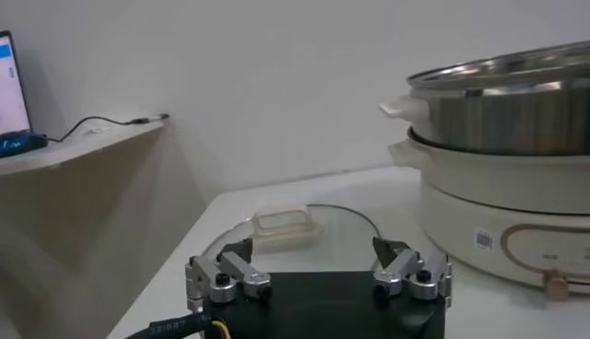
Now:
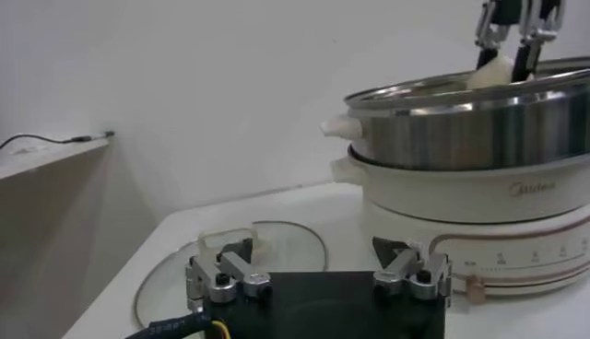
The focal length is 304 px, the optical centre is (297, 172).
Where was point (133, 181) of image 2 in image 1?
[185, 163]
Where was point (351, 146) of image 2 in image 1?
[412, 129]
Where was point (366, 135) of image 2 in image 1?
[433, 117]
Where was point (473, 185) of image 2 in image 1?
[562, 172]
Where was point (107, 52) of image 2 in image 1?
[163, 36]
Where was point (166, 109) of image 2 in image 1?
[217, 92]
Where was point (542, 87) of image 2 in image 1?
out of view
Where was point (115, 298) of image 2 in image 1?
[176, 271]
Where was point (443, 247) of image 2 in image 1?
[518, 238]
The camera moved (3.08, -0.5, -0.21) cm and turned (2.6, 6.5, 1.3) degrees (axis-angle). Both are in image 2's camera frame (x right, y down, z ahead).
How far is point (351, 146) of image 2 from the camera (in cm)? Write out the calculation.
Match in image 1: (412, 129)
Lens distortion: small
With the camera's turn undone = (412, 129) rotated by (-2.6, -6.5, -1.3) degrees = (373, 142)
Shift in x = 373 - 351 = 22 px
Pixels from centre = 373 - 297 = 76 px
Depth = (focal length × move right - pixels from centre × move ahead) / shift = (304 × 3.08 - 76 × (-0.21)) / 22 = (936.32 - (-15.96)) / 22 = 952.28 / 22 = 43.3 cm
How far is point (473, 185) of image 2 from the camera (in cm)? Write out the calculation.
Match in image 1: (562, 172)
Lens distortion: small
With the camera's turn undone = (562, 172) rotated by (-2.6, -6.5, -1.3) degrees = (507, 180)
Shift in x = 507 - 473 = 34 px
Pixels from centre = 507 - 297 = 210 px
Depth = (focal length × move right - pixels from centre × move ahead) / shift = (304 × 3.08 - 210 × (-0.21)) / 34 = (936.32 - (-44.1)) / 34 = 980.42 / 34 = 28.8 cm
